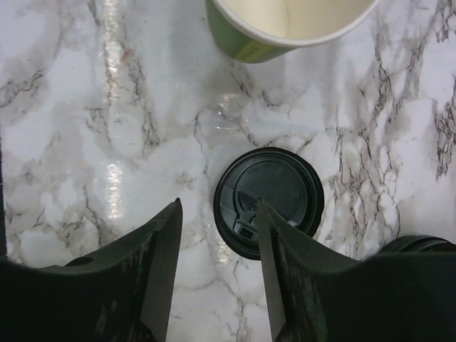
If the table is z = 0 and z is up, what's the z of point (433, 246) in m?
0.032
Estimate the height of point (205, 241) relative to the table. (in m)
0.000
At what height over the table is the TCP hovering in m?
0.089
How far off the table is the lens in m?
0.231
